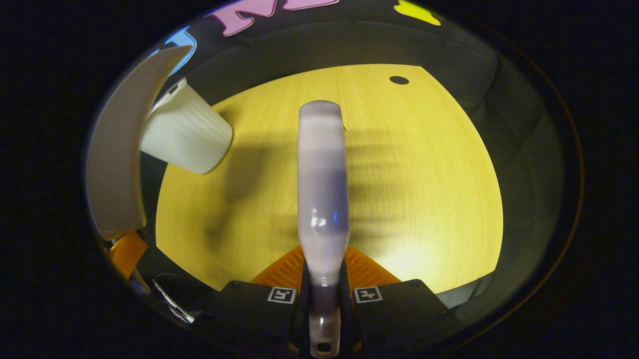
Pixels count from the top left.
How far do you reckon point column 219, row 110 is from the desktop at column 425, row 164? A rough figure will do. 57 cm
Where along the depth axis is point column 427, row 174, counting from the camera? A rough figure will do. 19 cm
